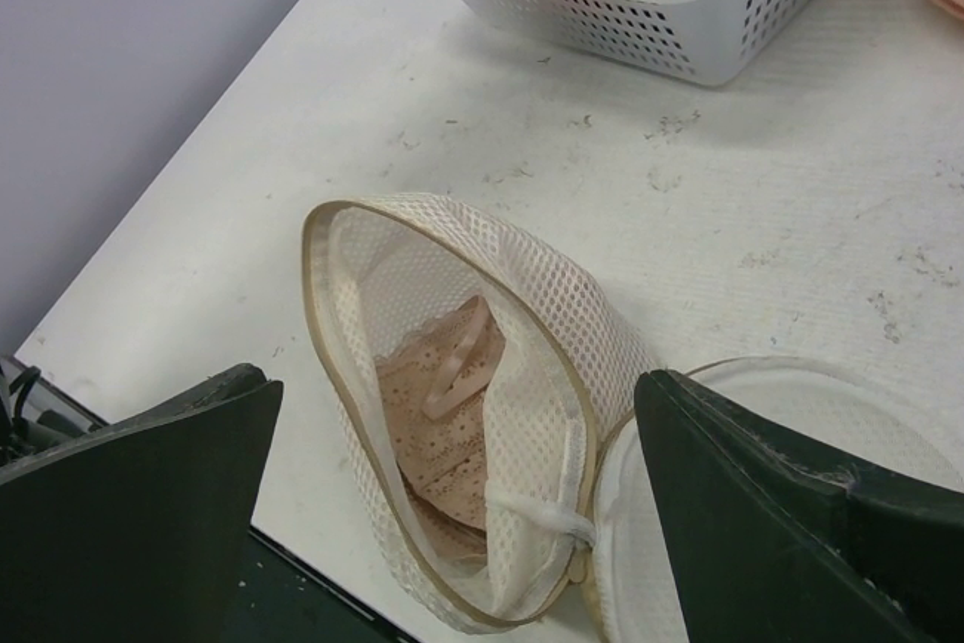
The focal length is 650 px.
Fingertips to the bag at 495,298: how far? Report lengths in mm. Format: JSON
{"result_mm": 137}
